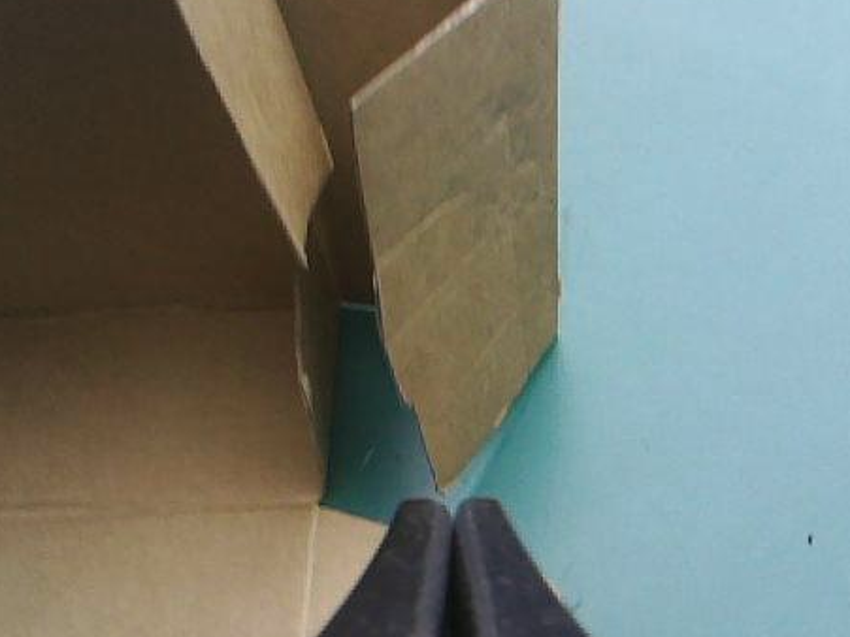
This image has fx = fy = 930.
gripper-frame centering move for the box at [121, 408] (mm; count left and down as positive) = [141, 106]
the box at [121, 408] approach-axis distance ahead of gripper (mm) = 265
